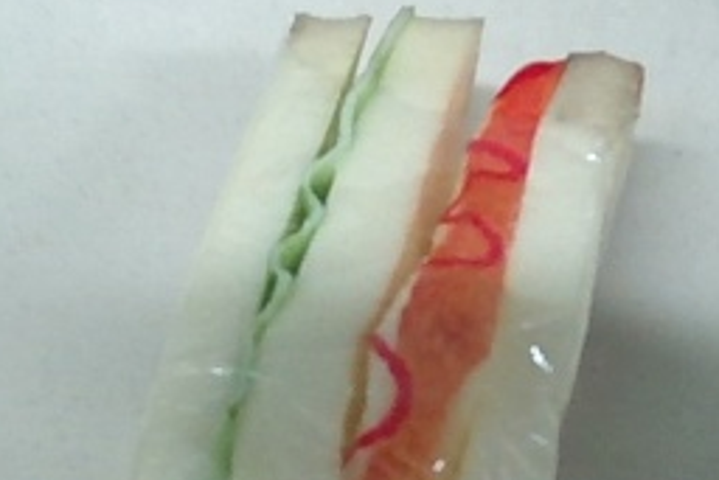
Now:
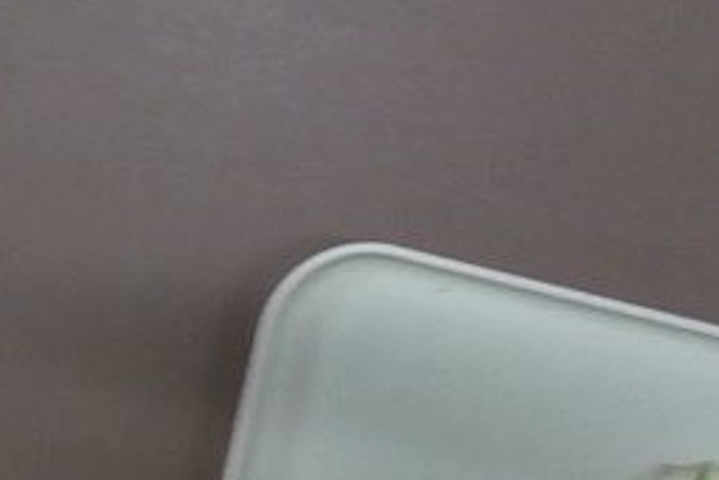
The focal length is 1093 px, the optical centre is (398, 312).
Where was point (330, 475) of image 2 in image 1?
out of view
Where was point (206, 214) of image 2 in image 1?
out of view
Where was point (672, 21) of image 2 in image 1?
out of view
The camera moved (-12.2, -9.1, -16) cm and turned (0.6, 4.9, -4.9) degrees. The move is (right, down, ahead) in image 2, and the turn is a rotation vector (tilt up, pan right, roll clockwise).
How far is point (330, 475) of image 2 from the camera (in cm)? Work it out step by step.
In image 1: out of view, so can't triangulate
Depth ≈ 35.3 cm
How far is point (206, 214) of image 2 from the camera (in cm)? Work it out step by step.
In image 1: out of view, so can't triangulate
Depth ≈ 34.1 cm
